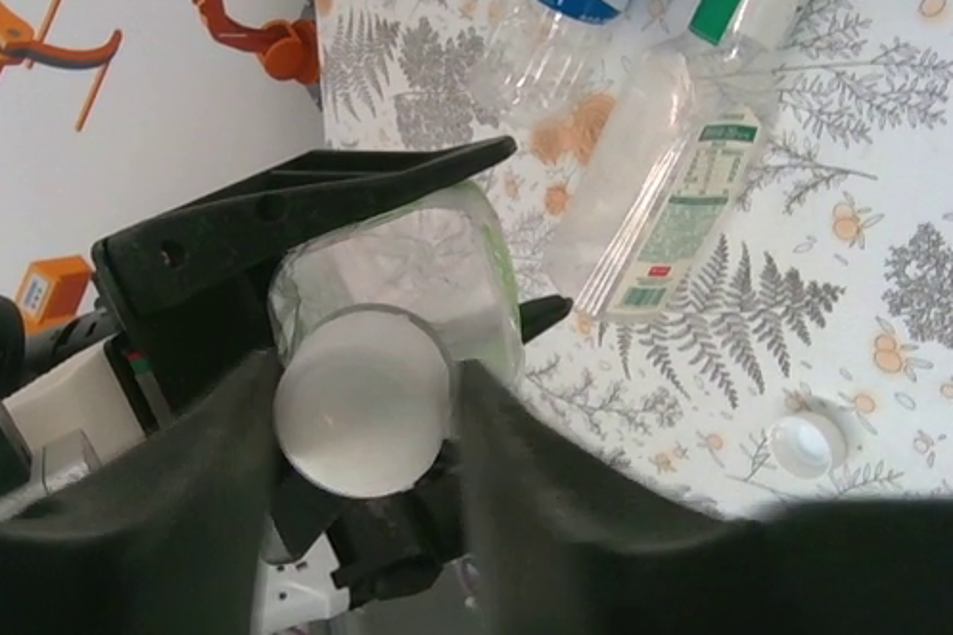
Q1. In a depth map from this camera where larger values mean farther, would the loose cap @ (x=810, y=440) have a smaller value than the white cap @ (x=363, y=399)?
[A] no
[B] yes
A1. A

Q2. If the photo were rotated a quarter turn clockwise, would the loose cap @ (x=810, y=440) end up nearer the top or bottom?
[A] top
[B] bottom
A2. B

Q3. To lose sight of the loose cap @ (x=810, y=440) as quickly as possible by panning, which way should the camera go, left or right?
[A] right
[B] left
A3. B

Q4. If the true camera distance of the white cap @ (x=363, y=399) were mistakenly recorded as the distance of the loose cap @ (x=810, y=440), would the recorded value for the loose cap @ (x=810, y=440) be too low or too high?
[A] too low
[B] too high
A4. A

